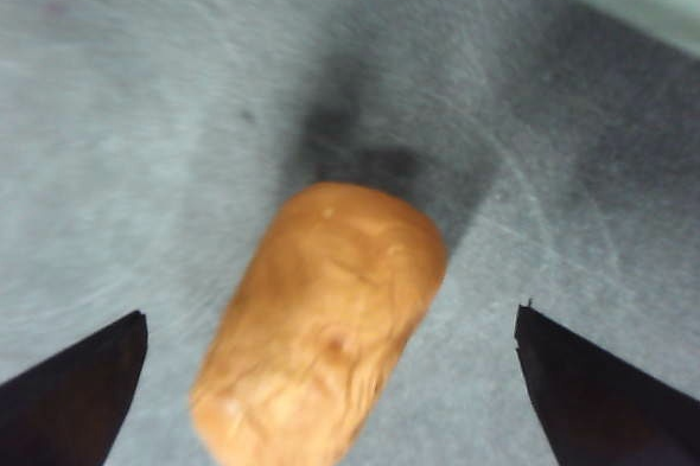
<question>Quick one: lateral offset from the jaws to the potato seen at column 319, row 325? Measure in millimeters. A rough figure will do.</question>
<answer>4 mm left</answer>
